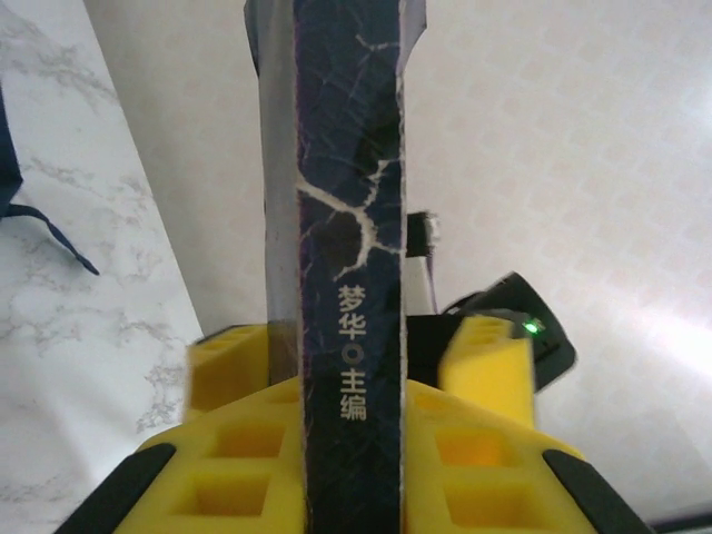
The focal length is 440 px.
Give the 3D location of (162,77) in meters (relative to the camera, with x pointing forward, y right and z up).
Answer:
(0.607, -0.269, 0.264)

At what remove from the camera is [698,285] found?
22.68 inches

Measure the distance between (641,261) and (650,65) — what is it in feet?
0.818

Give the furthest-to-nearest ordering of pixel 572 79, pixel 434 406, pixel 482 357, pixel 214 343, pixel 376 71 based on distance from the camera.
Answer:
pixel 572 79, pixel 214 343, pixel 482 357, pixel 434 406, pixel 376 71

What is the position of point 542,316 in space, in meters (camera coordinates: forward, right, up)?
(0.268, 0.116, -0.032)

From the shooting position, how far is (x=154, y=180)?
62.4 cm

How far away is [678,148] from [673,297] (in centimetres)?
19.6

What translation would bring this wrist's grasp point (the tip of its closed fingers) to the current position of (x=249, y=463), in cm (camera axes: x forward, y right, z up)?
(-3.5, -1.5, 0.2)

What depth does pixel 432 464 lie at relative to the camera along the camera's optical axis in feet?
0.198

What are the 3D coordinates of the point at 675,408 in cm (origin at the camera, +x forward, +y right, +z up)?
(61.0, 45.5, -20.4)

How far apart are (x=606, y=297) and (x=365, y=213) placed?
2.097 feet

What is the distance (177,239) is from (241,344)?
492 mm

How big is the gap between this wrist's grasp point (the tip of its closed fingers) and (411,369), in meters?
0.121

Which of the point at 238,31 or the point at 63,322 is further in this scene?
the point at 238,31

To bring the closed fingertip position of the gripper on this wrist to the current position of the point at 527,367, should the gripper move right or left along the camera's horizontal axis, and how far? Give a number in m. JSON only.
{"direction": "right", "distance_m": 0.056}

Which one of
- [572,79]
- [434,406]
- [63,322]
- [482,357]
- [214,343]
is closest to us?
[434,406]

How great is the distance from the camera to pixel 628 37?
1.760 ft

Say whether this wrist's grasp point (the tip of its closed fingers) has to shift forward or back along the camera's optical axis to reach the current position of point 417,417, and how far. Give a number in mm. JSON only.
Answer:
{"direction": "back", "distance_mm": 22}

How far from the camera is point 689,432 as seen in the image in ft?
2.018

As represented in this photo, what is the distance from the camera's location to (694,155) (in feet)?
1.804

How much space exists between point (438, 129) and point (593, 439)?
1.634 ft

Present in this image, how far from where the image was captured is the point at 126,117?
0.618m

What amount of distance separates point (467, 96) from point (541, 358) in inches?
15.87

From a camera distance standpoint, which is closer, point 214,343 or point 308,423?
point 308,423

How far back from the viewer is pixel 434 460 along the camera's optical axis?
0.203ft

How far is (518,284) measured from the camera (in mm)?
279
